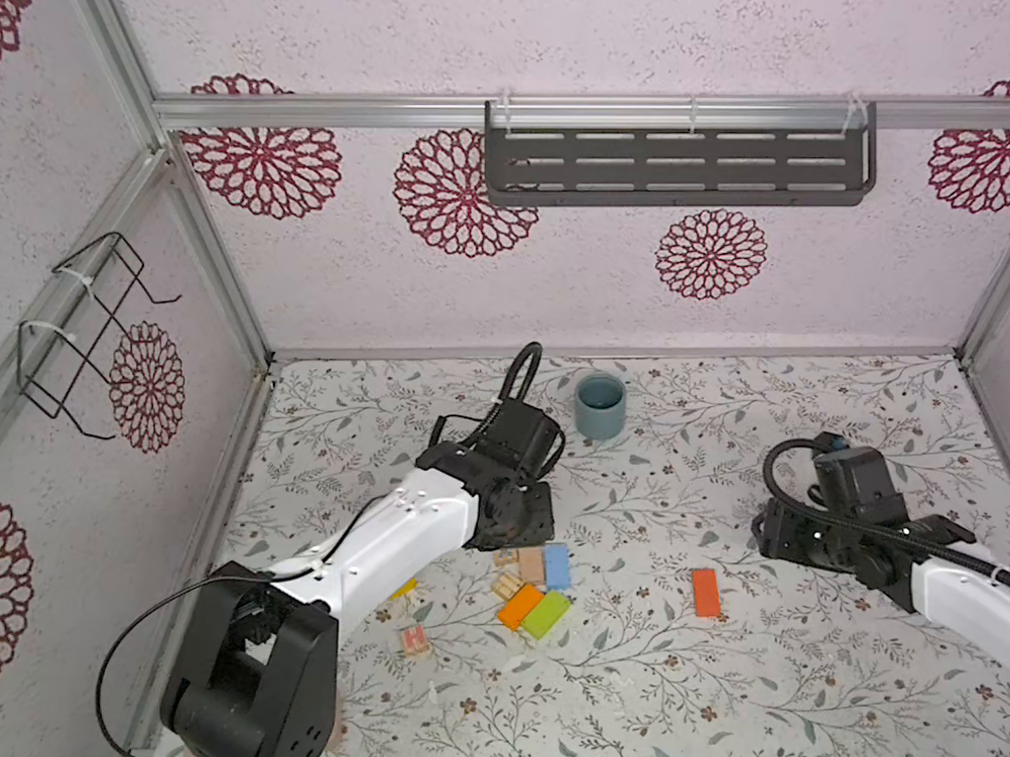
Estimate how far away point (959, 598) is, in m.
0.57
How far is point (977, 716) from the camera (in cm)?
87.0
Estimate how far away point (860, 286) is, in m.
1.19
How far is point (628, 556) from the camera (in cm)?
100.3
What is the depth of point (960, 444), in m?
1.12
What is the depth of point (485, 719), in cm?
86.3
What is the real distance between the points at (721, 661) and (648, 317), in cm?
57.8
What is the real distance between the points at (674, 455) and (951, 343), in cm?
54.7
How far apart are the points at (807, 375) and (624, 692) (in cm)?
60.7
